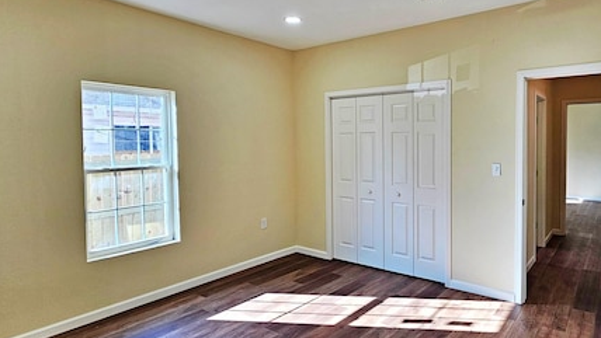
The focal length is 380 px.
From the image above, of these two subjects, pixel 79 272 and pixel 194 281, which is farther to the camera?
pixel 194 281

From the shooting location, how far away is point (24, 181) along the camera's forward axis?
3.15 meters

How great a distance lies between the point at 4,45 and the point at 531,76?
411 centimetres

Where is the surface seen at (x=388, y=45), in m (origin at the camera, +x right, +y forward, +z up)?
(0.99, 4.12, 1.38)

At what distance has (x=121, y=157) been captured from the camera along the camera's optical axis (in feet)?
12.1

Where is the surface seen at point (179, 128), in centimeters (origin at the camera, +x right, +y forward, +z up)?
(-117, 402, 41)

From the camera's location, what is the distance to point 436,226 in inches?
155

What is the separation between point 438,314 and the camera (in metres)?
3.24

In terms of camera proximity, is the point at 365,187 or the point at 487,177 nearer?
the point at 487,177

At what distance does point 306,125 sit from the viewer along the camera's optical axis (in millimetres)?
5090

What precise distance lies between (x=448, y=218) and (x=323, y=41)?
2526 mm

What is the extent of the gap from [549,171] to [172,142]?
513cm

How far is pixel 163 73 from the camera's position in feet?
12.7

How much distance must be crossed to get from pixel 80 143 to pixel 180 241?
1.30 metres

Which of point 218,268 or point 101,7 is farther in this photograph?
point 218,268

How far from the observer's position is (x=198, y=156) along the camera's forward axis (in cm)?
420

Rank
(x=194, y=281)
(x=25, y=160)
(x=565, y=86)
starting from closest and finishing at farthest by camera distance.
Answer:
(x=25, y=160) → (x=194, y=281) → (x=565, y=86)

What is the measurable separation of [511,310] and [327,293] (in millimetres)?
1712

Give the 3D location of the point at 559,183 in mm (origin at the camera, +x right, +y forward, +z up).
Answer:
(3960, 5349, -219)

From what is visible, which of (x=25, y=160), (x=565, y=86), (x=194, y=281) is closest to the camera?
(x=25, y=160)

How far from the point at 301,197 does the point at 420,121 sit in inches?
79.3

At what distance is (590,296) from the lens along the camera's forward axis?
3298mm

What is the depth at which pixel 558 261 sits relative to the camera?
4.31 m
